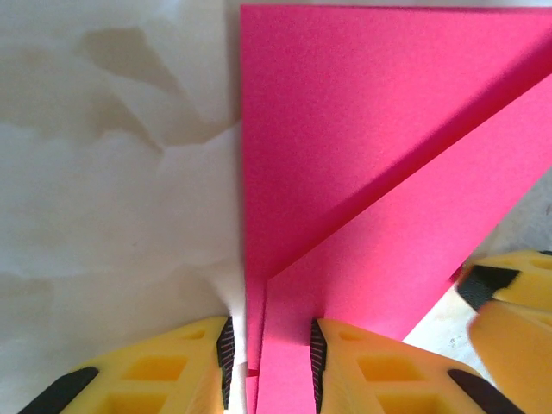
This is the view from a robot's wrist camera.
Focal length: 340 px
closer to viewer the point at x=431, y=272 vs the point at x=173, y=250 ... The point at x=173, y=250
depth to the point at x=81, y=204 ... 0.061 m
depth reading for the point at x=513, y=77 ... 0.079 m
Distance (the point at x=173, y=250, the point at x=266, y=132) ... 0.032 m
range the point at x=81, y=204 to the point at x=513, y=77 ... 0.098 m
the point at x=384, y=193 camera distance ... 0.083 m
